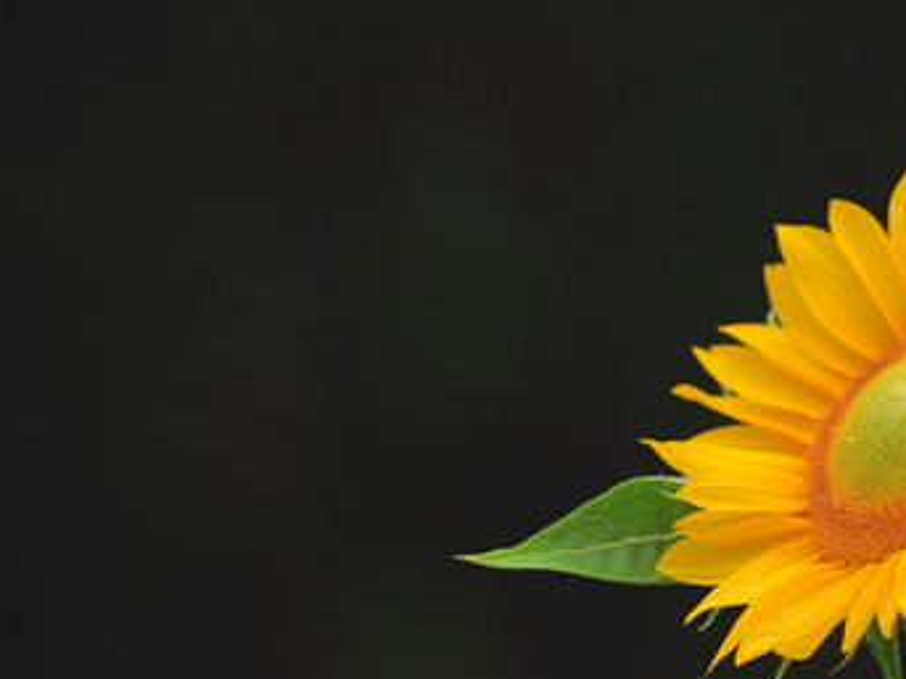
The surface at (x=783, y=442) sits 0.679 m from the camera.
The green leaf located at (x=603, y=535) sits 0.623 m from the camera.
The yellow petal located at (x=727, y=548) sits 0.641 m from the camera.
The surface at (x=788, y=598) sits 0.608 m from the camera.
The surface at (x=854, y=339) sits 0.676 m from the camera.
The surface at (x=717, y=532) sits 0.638 m from the camera.
